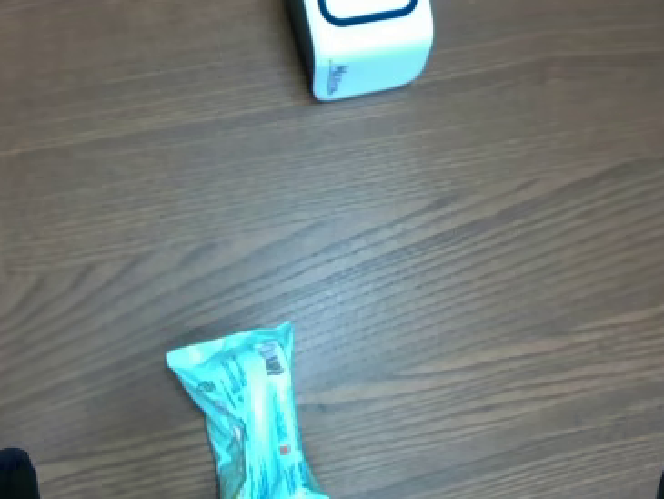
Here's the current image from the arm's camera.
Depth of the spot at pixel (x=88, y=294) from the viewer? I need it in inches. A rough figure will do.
16

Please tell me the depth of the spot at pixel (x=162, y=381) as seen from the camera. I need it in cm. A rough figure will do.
40

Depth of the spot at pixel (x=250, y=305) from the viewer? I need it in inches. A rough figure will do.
16

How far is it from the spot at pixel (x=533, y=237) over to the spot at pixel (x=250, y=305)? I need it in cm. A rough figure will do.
22

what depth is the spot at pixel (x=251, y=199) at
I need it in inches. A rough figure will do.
17

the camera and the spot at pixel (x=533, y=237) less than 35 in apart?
yes

